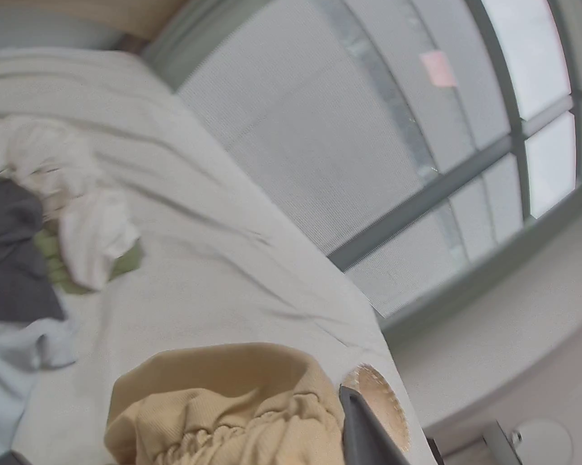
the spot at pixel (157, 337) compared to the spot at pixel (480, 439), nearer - the spot at pixel (157, 337)
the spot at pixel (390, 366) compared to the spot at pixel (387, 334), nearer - the spot at pixel (390, 366)
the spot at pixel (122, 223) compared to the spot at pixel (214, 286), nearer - the spot at pixel (122, 223)
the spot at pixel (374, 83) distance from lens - 1.086 meters
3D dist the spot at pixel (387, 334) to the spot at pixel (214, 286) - 1.694 meters
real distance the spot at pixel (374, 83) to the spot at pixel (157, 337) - 1.368 meters
